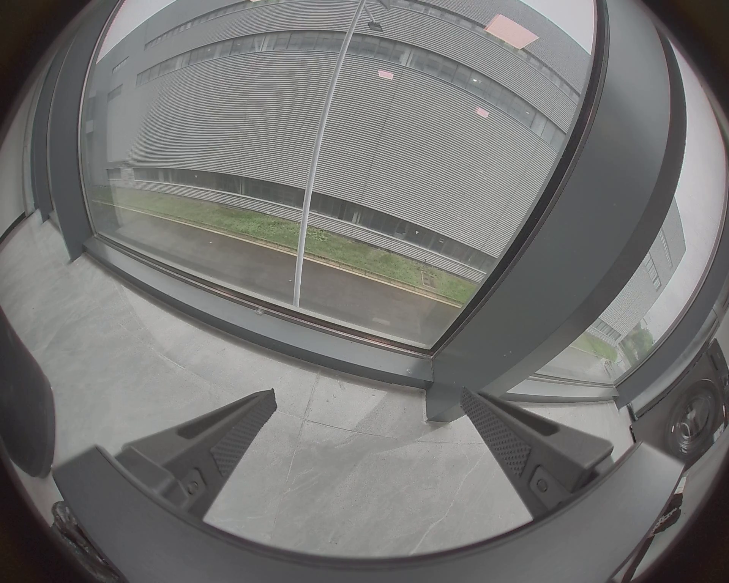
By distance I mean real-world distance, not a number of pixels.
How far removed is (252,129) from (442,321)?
517 millimetres

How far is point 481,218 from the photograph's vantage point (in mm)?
283

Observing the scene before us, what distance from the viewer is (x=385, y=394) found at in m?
0.420

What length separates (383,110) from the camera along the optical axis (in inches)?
8.28

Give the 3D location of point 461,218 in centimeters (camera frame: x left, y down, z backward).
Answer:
(-16.0, -12.1, -29.0)

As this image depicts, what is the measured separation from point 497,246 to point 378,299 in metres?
0.250

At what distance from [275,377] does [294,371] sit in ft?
0.138

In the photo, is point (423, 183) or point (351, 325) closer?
point (423, 183)

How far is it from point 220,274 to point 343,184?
37.2 centimetres

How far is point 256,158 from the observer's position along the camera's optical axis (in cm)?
26.3

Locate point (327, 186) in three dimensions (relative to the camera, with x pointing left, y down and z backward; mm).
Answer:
(56, -167, -287)

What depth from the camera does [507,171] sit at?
0.230m

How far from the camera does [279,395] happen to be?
13.91 inches

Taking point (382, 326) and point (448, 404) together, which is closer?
point (448, 404)

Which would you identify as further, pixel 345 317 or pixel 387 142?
pixel 345 317

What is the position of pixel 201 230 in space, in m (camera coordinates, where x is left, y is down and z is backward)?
(0.361, -0.139, -0.355)

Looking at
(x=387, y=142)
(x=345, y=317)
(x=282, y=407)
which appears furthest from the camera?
(x=345, y=317)

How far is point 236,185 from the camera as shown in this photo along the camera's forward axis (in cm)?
29.3

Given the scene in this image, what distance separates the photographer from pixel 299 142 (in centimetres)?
24.7

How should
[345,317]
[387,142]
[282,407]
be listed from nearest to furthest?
[387,142] → [282,407] → [345,317]

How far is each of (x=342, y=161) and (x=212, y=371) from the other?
46.4 cm

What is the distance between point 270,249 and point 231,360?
25.2 centimetres

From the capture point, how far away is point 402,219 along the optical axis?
307 millimetres
